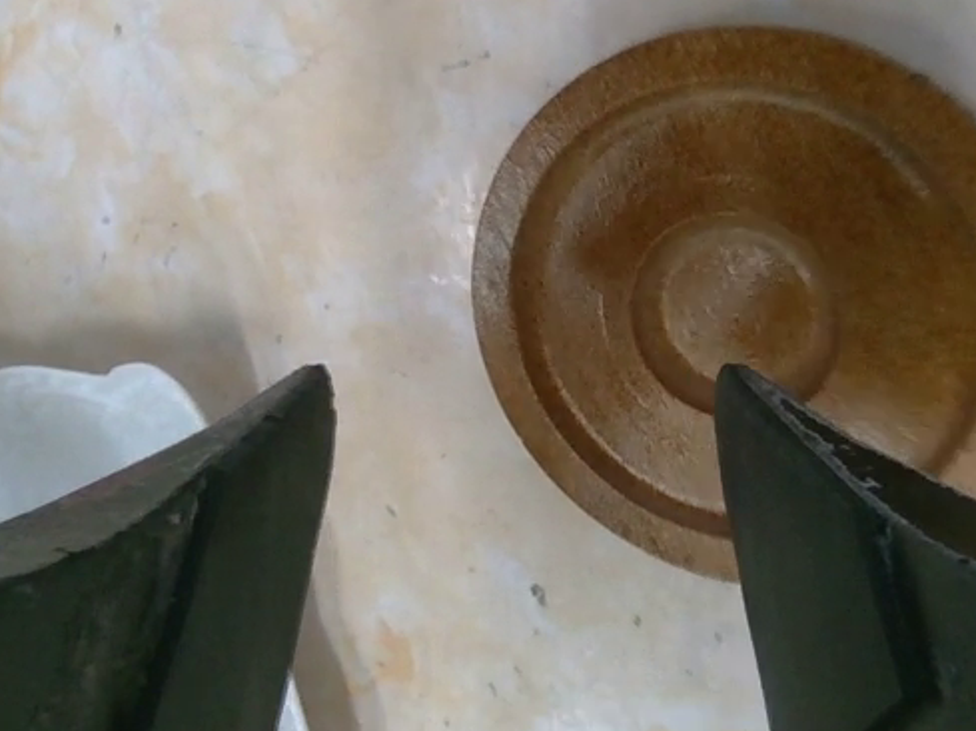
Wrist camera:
Distance the end effector must still advance to come level with the dark brown coaster at pixel column 761, row 208?
A: 3.1 cm
B: 5.5 cm
C: 9.7 cm
Answer: A
For the dark brown coaster at pixel column 761, row 208, what's the left/right correction for the gripper?
A: left by 4.4 cm
B: right by 4.4 cm
Answer: B
